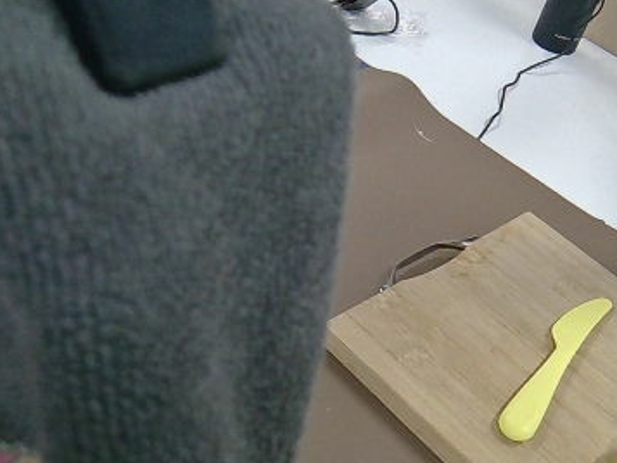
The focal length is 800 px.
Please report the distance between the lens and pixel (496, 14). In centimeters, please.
126.6
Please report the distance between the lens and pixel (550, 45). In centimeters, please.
120.7
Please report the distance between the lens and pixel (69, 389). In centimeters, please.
11.3
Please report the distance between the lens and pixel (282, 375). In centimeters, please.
13.7
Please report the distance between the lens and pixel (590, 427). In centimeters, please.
47.6
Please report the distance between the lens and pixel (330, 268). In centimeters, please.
14.0
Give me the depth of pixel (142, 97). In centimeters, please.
11.7
